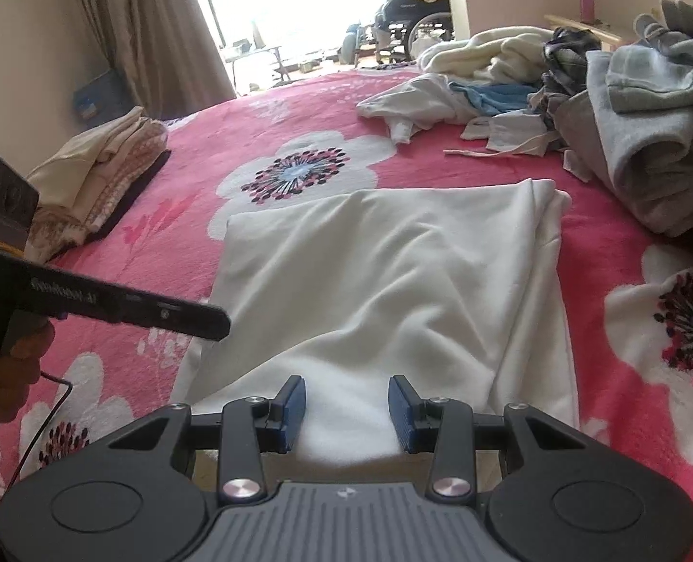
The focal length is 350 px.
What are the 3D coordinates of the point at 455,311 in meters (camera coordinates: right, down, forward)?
(0.059, 0.016, 0.188)

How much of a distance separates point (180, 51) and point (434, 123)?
5.003 ft

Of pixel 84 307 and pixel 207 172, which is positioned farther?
pixel 207 172

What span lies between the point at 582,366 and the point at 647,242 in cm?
17.3

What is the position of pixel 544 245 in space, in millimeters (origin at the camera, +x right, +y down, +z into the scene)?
(138, -26, 223)

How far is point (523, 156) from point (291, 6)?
9.593ft

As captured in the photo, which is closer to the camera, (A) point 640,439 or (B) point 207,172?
(A) point 640,439

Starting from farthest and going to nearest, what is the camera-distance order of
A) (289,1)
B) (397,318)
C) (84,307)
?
(289,1), (397,318), (84,307)

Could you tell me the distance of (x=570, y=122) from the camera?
30.9 cm

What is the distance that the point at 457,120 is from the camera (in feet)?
1.52

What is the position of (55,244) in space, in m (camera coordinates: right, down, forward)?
(-0.484, -0.068, 0.452)

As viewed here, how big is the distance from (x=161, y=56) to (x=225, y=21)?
1105 millimetres

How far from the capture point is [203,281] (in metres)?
0.33

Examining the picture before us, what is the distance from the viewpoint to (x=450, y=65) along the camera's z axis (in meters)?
0.52

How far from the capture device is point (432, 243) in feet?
0.76

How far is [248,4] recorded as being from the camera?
2.10m

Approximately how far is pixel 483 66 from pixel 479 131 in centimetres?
16.1

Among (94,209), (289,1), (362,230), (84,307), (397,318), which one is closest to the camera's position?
(84,307)

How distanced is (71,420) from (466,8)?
1.95 meters

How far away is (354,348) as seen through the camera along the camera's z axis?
197 millimetres

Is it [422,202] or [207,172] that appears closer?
[422,202]

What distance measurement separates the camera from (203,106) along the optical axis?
61.20 inches

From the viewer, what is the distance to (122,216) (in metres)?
0.50
